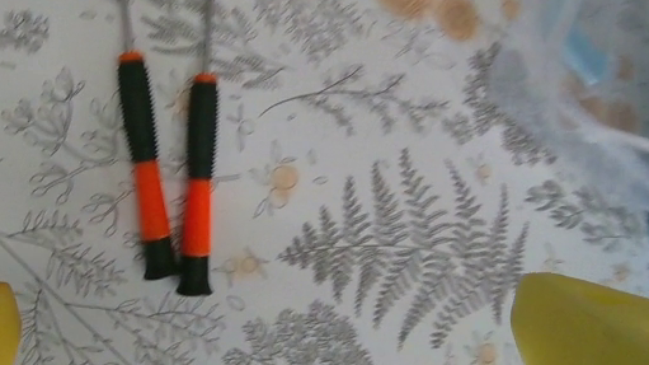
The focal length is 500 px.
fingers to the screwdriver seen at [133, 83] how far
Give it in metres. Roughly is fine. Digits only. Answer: 0.13
